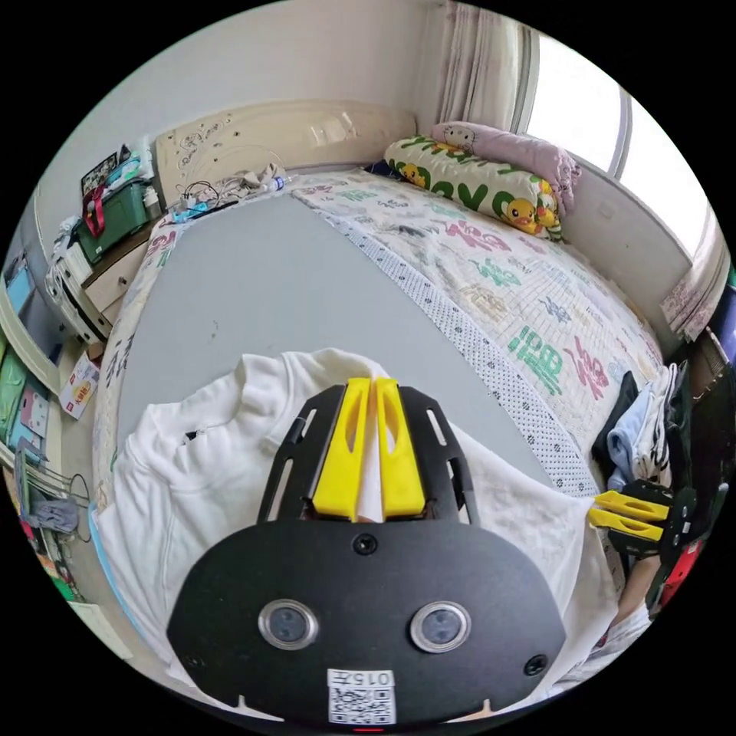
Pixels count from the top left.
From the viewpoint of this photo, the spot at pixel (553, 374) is 15 in away.
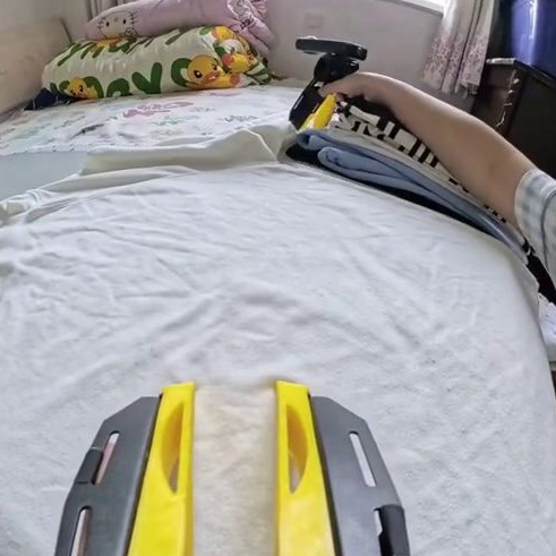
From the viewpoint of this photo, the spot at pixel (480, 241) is 22 in away.
